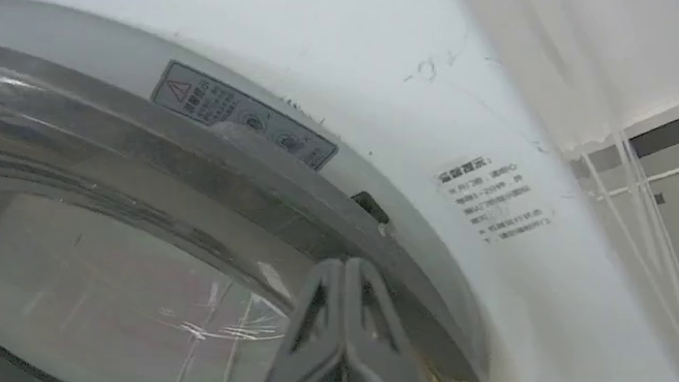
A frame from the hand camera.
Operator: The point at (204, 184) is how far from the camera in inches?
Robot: 5.8 inches
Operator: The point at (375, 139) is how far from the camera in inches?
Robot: 7.7 inches
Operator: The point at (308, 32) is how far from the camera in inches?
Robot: 6.8 inches
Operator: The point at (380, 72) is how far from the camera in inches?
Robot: 7.0 inches
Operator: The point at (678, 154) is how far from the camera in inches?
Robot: 29.5 inches
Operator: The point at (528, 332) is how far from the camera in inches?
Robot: 9.8 inches
